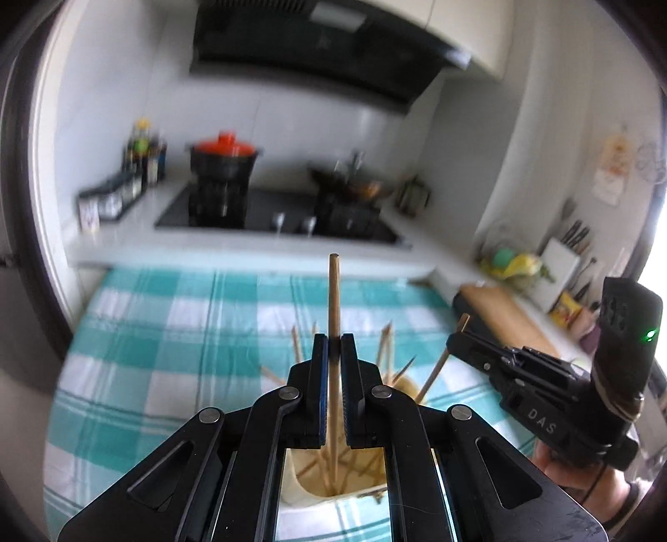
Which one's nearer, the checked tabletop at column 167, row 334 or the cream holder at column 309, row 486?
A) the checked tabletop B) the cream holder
B
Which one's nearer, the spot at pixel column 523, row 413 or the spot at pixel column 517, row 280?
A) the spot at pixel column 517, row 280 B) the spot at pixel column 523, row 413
B
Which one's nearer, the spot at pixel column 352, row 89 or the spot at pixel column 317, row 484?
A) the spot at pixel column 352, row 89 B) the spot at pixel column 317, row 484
B
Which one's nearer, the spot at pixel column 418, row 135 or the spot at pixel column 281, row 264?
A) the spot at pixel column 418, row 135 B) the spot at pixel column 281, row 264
B
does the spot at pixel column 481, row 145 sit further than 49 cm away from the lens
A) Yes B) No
A
